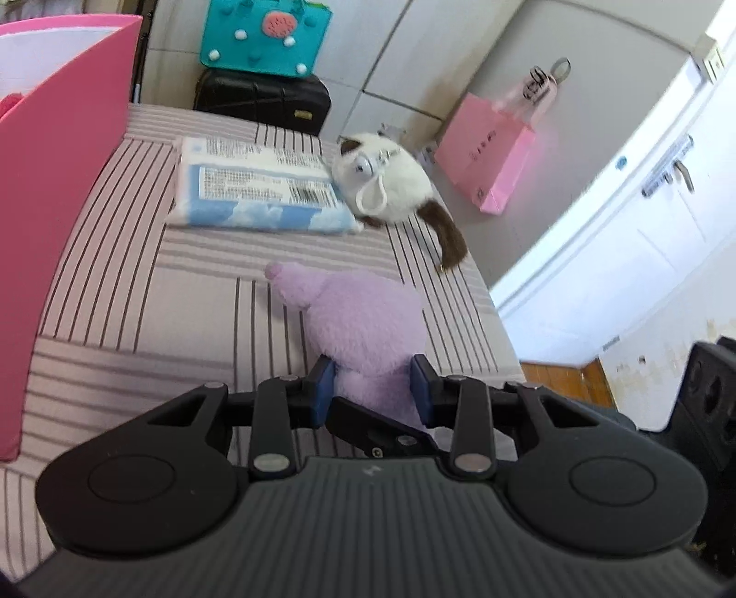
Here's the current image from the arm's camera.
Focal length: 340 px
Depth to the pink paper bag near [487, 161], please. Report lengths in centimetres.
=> 84.4
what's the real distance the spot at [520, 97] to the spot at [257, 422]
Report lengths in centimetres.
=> 100.6
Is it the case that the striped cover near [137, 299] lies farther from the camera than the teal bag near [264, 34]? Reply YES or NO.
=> NO
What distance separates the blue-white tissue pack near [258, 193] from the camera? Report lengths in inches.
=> 8.9
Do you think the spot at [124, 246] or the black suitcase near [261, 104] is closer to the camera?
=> spot at [124, 246]
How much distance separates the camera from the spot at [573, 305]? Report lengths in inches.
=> 39.4
